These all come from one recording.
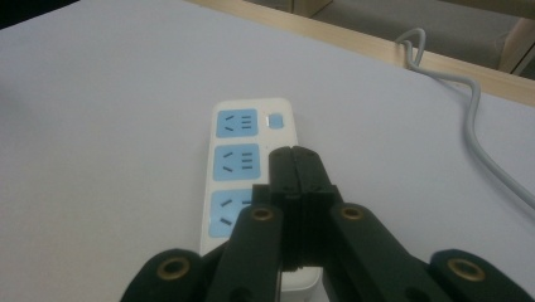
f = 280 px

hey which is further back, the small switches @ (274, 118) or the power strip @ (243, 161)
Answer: the small switches
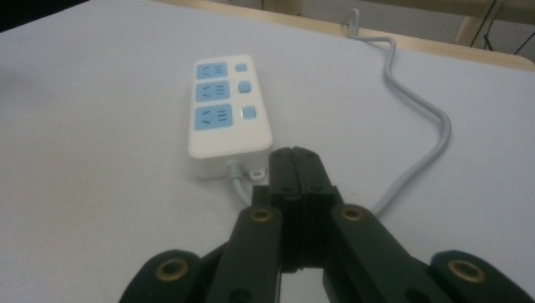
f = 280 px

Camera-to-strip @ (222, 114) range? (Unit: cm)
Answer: 25.4 cm
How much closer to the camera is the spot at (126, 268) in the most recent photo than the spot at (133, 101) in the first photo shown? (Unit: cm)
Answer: 11.5 cm
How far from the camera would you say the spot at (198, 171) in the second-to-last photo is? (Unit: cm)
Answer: 23.8 cm
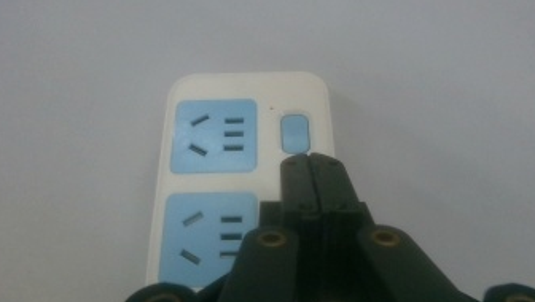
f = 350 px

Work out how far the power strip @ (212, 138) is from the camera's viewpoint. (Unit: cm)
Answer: 14.3 cm
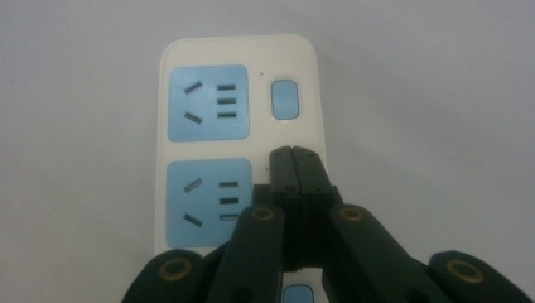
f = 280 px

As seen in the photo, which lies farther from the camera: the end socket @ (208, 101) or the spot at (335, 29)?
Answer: the spot at (335, 29)
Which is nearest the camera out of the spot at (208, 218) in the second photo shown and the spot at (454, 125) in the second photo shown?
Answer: the spot at (208, 218) in the second photo shown
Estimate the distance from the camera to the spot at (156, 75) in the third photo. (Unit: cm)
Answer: 19.5 cm
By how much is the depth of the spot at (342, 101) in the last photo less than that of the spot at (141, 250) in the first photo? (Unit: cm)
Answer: 4.4 cm
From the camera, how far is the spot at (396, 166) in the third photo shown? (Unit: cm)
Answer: 16.8 cm
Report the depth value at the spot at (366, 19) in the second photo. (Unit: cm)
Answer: 225.8 cm
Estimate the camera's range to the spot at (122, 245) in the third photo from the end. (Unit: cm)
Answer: 19.9 cm
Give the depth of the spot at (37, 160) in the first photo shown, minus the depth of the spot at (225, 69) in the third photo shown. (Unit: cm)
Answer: 5.3 cm
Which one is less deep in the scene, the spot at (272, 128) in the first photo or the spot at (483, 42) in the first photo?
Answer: the spot at (272, 128) in the first photo
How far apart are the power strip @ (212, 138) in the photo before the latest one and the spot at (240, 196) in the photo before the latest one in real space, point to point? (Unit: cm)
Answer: 2.7 cm
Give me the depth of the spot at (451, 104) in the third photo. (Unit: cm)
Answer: 18.3 cm
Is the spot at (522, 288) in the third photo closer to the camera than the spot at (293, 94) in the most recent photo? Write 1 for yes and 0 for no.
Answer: 1
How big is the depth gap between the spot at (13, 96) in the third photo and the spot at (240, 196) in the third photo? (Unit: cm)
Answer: 5.9 cm
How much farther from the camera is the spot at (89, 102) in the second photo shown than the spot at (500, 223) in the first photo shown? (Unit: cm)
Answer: 12.1 cm
